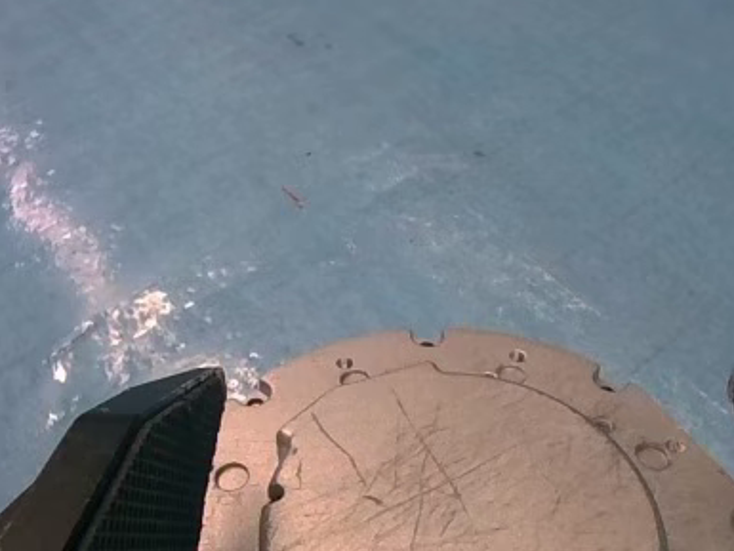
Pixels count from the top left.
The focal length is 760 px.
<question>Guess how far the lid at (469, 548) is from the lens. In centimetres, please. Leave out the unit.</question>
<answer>8.9</answer>
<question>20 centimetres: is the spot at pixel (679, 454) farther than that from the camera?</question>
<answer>No.</answer>
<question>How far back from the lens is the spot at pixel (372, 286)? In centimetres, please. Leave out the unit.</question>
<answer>22.5</answer>
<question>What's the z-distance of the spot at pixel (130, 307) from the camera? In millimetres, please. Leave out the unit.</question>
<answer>227</answer>
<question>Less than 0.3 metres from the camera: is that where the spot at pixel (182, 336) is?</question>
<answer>Yes.</answer>
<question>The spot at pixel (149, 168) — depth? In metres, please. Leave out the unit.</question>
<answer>0.275</answer>
